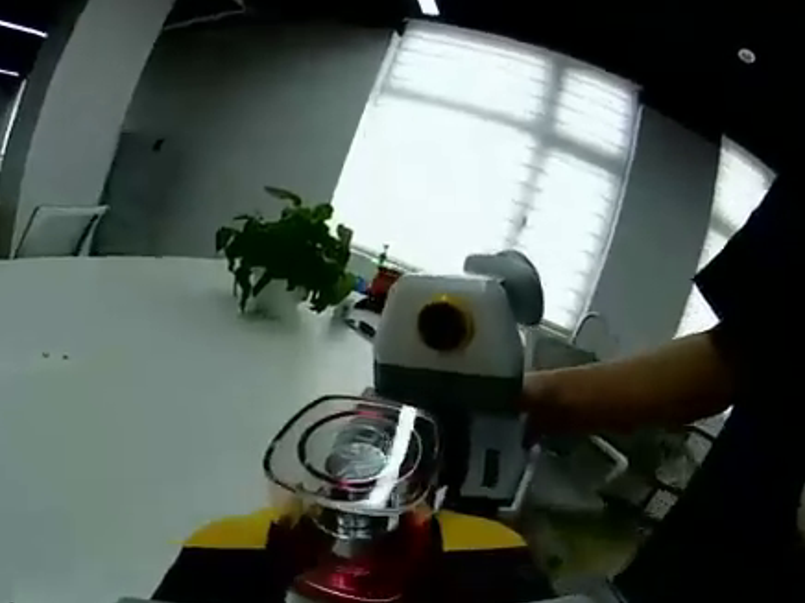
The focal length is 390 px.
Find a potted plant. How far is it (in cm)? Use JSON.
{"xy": [288, 262], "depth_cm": 93.8}
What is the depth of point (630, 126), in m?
1.759
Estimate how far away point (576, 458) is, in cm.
163.3
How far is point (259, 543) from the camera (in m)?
0.090
